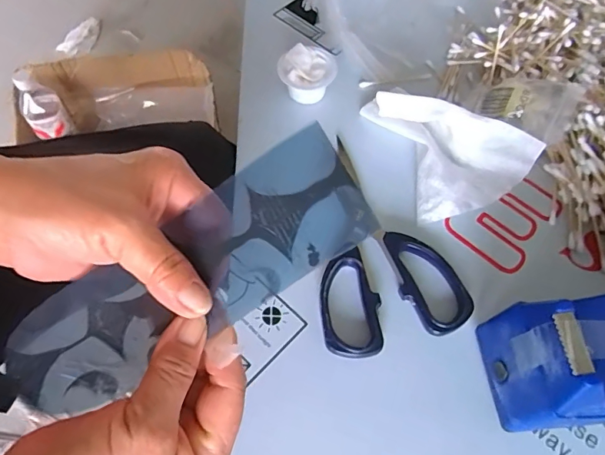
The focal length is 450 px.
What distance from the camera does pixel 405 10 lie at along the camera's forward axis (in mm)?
486

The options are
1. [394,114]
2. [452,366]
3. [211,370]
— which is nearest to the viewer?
[211,370]

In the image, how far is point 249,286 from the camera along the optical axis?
0.726ft

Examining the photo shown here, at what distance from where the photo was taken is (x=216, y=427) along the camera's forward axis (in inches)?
8.23

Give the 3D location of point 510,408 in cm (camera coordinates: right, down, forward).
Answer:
(13.1, 11.4, 28.6)

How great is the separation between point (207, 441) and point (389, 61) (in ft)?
1.285

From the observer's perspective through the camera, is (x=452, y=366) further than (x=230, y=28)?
No

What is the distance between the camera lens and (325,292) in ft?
1.096

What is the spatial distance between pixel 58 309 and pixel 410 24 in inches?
16.86

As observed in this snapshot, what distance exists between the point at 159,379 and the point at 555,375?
0.661 ft

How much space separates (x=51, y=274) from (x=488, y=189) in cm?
32.4

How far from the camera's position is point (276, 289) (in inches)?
8.62

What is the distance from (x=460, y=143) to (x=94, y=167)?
290mm

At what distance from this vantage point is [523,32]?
44.0cm

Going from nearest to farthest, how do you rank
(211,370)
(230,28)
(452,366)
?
1. (211,370)
2. (452,366)
3. (230,28)

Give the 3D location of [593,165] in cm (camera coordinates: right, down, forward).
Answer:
(23.1, -4.9, 35.8)

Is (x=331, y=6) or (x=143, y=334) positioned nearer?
(x=143, y=334)

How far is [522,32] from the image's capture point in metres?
0.441

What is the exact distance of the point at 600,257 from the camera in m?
0.361

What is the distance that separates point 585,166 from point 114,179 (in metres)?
0.349

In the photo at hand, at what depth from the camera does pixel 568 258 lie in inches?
14.29

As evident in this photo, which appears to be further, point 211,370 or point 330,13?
point 330,13

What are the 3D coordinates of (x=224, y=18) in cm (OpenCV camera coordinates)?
(-20.7, -55.3, 119.7)
